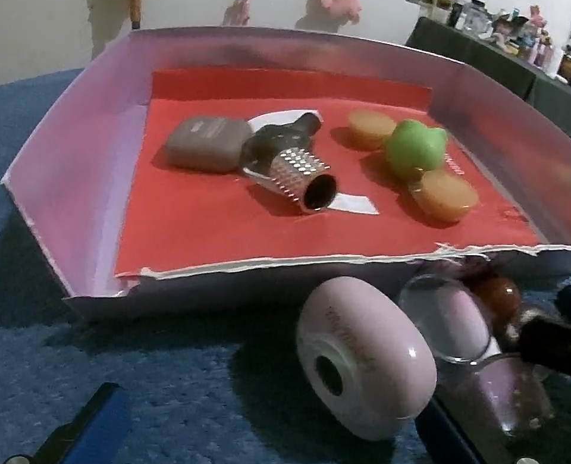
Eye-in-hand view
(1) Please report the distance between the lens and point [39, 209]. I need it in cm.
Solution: Approximately 10.0 centimeters.
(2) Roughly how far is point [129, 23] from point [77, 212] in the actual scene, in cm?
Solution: Roughly 130.5 centimeters.
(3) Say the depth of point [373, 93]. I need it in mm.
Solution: Approximately 320 millimeters.
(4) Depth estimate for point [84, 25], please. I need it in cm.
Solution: Roughly 102.6 centimeters.
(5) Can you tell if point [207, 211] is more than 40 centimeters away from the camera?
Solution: no
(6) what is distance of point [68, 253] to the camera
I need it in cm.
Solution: Point [68, 253] sits about 12.1 centimeters away.
